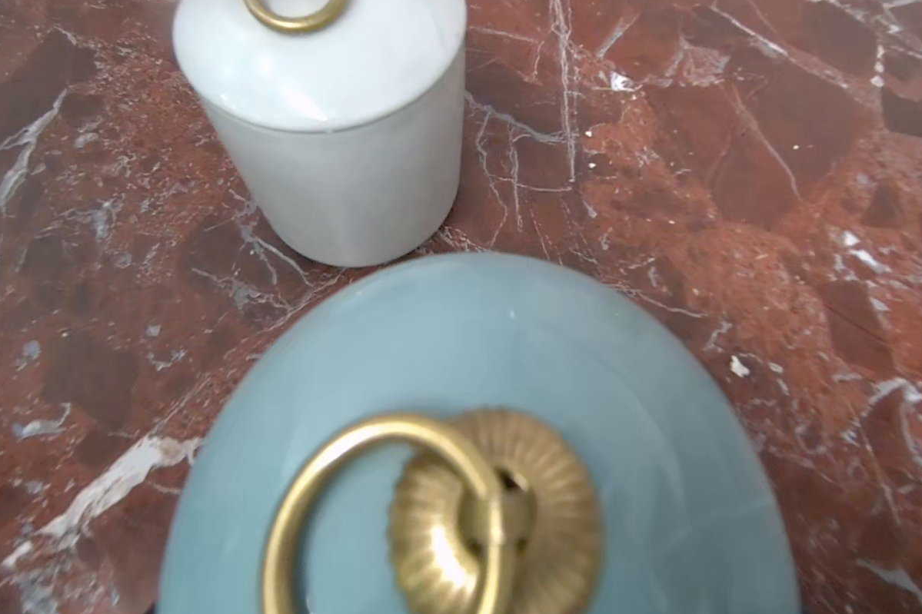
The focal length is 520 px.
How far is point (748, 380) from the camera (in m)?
0.17
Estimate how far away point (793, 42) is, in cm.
24.9
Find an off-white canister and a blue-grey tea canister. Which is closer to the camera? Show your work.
Off-white canister: at (322, 17), depth ≈ 11.7 cm
Blue-grey tea canister: at (476, 510), depth ≈ 5.0 cm
Compare the depths: 5.0 < 11.7
Answer: blue-grey tea canister
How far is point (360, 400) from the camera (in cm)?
6.2
